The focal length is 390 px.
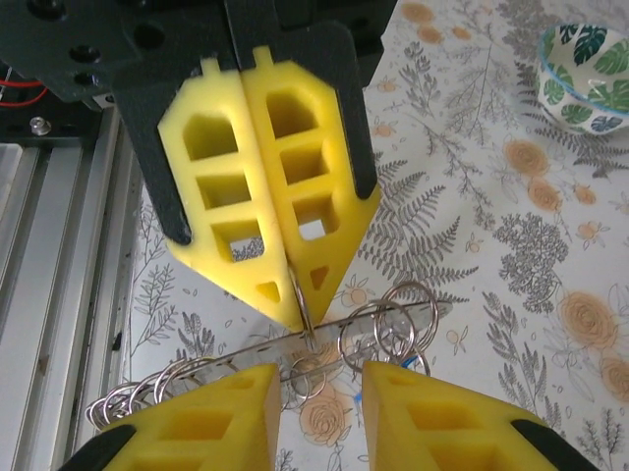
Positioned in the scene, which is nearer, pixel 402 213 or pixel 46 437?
pixel 46 437

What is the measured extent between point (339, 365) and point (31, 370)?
0.17m

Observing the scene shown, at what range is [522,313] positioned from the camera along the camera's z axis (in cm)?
26.5

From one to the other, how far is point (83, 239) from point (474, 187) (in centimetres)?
29.5

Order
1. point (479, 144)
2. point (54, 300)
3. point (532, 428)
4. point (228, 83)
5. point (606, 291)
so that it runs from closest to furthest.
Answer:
point (532, 428)
point (228, 83)
point (54, 300)
point (606, 291)
point (479, 144)

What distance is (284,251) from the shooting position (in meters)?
0.09

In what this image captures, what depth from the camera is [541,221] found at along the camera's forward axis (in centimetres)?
30.6

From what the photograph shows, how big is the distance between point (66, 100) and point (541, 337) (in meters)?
0.29

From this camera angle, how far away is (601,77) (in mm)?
371

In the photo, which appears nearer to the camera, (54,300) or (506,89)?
(54,300)

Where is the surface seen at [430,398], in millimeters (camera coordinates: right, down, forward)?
(21, 31, 72)

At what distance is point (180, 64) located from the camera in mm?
81

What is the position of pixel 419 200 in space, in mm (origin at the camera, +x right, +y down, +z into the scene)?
(80, -27, 302)

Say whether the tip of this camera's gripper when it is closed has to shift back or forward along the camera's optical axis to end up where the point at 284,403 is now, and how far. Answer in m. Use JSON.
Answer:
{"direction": "forward", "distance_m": 0.127}

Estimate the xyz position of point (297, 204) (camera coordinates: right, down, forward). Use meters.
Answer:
(-0.005, -0.007, 0.092)

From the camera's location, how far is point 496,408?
67mm

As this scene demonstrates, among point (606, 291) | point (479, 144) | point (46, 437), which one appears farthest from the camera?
point (479, 144)

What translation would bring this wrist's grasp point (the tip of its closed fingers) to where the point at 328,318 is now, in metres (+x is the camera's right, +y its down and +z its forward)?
(0.006, 0.018, 0.154)

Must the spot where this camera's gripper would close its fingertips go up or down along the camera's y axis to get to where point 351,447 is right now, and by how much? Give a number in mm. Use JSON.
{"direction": "down", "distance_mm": 83}

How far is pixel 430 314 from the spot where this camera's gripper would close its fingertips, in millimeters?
175

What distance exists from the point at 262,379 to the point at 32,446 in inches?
7.71

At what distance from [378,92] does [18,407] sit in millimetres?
349

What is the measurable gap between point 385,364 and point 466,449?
0.03 m

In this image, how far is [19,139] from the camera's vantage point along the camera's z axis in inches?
10.85

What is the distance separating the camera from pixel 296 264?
9.2 cm

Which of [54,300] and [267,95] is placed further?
[54,300]

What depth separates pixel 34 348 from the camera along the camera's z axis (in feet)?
0.72
